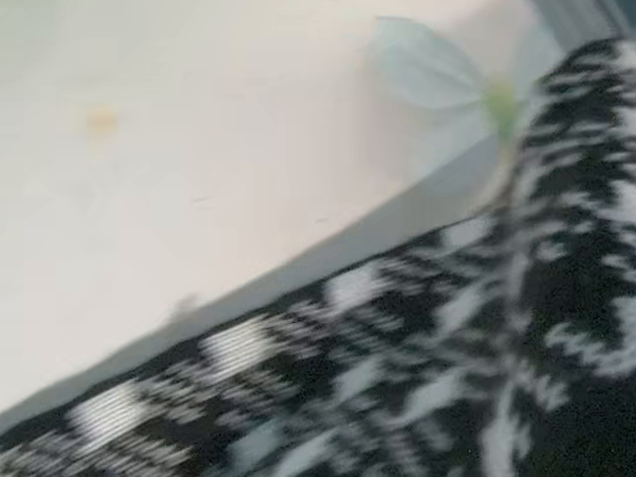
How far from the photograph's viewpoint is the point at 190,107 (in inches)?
12.48

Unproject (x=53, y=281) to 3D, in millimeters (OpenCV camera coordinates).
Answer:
(-91, 15, 303)

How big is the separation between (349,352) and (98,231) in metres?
0.109

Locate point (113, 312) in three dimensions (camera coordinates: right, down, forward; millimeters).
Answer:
(-70, 26, 297)

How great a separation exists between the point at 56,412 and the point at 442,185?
15.8 cm

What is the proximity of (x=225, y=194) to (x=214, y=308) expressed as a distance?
0.045 meters

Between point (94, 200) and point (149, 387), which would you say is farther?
point (94, 200)

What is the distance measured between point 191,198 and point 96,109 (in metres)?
0.053

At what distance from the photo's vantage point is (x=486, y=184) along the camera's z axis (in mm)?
291

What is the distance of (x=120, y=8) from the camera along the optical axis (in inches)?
13.13

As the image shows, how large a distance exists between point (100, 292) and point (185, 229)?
3.6 centimetres

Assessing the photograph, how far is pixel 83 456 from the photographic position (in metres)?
0.269

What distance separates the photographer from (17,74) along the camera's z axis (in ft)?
1.083

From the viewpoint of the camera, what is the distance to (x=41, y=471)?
0.887 ft

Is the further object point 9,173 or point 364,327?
point 9,173

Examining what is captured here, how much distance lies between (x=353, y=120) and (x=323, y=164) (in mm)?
23

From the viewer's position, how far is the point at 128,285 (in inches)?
11.76

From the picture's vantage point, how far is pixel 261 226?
0.298m

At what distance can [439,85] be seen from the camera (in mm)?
307

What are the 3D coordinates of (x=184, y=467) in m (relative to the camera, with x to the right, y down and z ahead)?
(-0.042, 0.075, 0.265)

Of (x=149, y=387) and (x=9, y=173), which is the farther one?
(x=9, y=173)
